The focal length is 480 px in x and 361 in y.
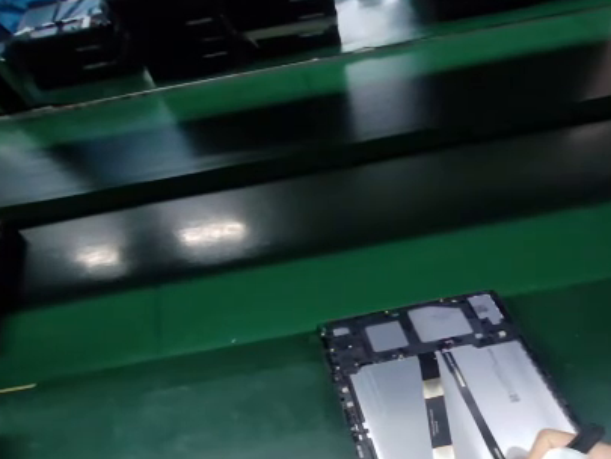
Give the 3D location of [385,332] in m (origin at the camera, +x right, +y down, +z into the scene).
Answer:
(0.064, 0.105, 0.369)

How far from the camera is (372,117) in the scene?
1017 millimetres

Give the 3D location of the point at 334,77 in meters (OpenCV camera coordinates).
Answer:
(0.052, -0.300, 0.896)

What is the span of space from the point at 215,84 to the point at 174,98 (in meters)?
0.080

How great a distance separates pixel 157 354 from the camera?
16.84 inches

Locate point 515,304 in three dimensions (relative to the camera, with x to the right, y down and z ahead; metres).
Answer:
(0.183, 0.083, 0.401)

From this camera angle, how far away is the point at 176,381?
0.396 metres

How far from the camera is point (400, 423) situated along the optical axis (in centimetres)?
29.5

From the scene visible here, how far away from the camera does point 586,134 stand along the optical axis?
107.9 cm

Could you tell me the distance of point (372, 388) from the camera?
1.070 feet

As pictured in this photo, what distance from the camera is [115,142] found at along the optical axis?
93.2cm

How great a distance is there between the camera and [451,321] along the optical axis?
14.39 inches

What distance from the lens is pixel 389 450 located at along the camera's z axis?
279 millimetres
